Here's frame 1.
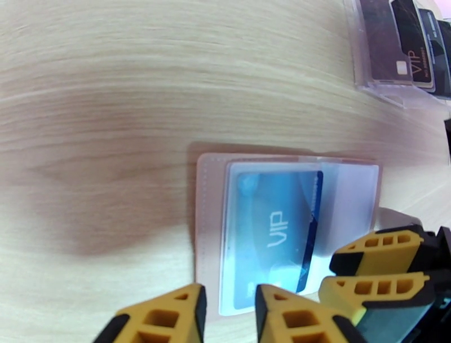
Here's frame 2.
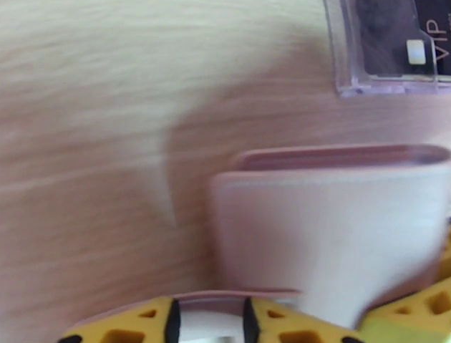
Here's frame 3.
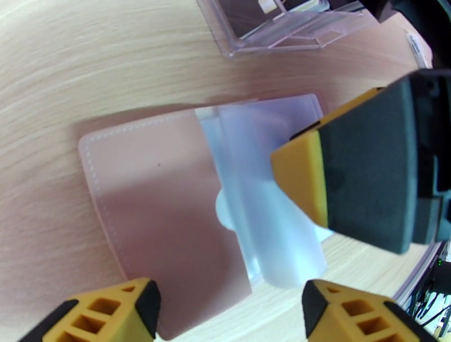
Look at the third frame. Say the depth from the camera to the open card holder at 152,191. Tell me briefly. The open card holder at 152,191 sits about 10.7 cm away.
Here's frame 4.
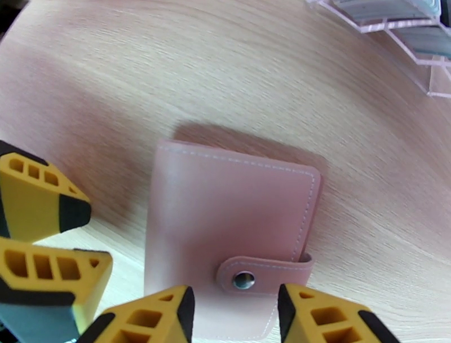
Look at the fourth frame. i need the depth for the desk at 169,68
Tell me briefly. Estimated at 10.3 cm.
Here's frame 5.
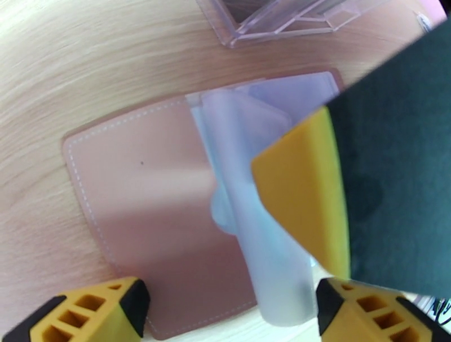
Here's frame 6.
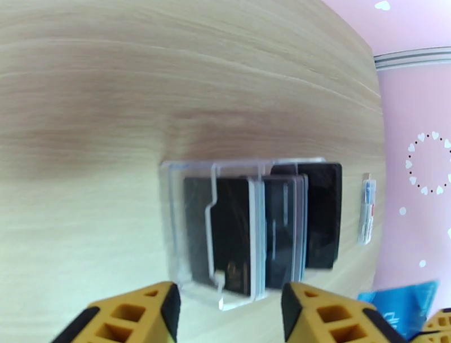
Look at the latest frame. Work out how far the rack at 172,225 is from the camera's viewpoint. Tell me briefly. About 17.6 cm from the camera.
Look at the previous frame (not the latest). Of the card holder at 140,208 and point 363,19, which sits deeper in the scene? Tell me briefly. Point 363,19 sits farther back.
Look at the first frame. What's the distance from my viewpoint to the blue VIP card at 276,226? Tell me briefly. It's 13.5 cm away.
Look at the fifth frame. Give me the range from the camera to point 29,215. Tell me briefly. 7.9 cm or so.
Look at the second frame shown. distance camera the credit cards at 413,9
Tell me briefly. 9.8 cm.
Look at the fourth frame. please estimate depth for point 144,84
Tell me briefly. It's about 10.5 cm away.
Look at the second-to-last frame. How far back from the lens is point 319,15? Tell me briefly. The camera is 13.3 cm from point 319,15.
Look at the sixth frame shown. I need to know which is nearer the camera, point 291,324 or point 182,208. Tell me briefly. It looks like point 291,324 is nearer.
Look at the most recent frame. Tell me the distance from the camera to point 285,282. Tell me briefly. Roughly 16.0 cm.
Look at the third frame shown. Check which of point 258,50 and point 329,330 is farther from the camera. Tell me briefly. Point 258,50 is further.
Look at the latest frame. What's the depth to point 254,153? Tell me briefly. 22.3 cm or so.
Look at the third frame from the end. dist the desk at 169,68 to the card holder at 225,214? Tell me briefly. I'd say 7.4 cm.
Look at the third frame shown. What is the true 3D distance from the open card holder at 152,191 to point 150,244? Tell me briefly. Around 2.5 cm, point to point.
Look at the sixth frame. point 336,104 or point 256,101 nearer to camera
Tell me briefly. I'd say point 256,101.
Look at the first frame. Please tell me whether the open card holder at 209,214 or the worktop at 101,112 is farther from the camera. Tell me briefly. Probably the open card holder.
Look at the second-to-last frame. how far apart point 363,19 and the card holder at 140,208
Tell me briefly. Around 23.8 cm, point to point.
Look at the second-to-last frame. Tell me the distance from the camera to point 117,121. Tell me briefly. About 9.5 cm from the camera.
